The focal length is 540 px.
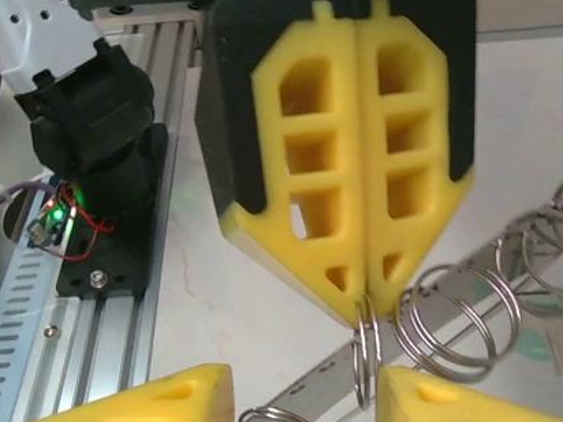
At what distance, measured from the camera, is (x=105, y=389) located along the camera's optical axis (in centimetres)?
37.1

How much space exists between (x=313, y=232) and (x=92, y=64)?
0.31 meters

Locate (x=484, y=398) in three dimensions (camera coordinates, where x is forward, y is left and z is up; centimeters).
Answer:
(7.8, -3.0, -2.7)

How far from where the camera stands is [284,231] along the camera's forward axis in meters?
0.10

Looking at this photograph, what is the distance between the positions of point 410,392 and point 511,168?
17.58 inches

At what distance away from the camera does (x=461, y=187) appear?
10.8 centimetres

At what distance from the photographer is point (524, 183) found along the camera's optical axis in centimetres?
46.6

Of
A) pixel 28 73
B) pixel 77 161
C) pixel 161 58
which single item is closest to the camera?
pixel 28 73

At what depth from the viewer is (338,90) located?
3.78 inches

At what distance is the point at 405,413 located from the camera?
7.3cm

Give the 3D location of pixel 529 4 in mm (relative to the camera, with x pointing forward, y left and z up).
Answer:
(694, -330, 275)

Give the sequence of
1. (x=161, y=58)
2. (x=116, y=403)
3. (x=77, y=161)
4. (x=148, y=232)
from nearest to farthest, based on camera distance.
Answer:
(x=116, y=403) < (x=77, y=161) < (x=148, y=232) < (x=161, y=58)

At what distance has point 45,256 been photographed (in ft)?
1.49

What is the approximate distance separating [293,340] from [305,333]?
0.01 m

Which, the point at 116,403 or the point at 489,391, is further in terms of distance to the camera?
the point at 489,391

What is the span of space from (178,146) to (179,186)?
0.06 m

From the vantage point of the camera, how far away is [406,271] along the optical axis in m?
0.11

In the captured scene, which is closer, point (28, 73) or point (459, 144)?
point (459, 144)

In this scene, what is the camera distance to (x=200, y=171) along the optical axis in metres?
0.51

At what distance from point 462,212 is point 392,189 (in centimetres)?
36.2

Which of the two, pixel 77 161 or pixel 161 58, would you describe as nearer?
pixel 77 161

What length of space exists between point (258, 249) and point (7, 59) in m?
0.32

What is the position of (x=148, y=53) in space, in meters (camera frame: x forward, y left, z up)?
(0.651, 0.161, 0.191)
